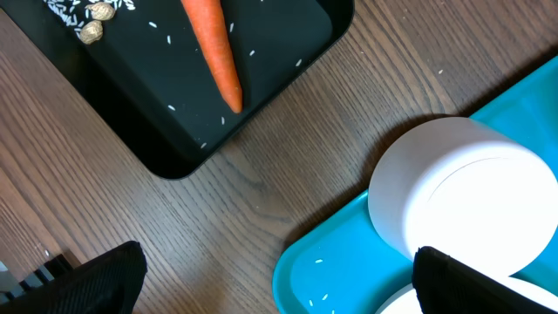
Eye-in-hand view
<question>Which side of the fingers is the black tray located at (x=134, y=74) on, and how far over?
A. right by 12.2 cm
B. left by 12.2 cm</question>
<answer>B</answer>
<question>Which side of the fingers is the teal tray located at (x=340, y=266) on, and how far over?
A. right by 5.3 cm
B. left by 5.3 cm</question>
<answer>A</answer>
<question>Which side of the fingers is the carrot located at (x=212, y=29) on, and how far over?
A. right by 4.9 cm
B. left by 4.9 cm</question>
<answer>B</answer>
<question>Does the TCP fall short of the black tray located at (x=134, y=74) after 40 cm along its heading?
A. Yes
B. No</question>
<answer>B</answer>
<question>Find the depth of the teal tray located at (x=340, y=266).
A. 6.7 cm
B. 46.6 cm
C. 12.8 cm
D. 24.4 cm</question>
<answer>D</answer>
<question>Is the carrot still farther away than 21 cm along the line the tool tip is pointing?
A. No
B. Yes</question>
<answer>A</answer>
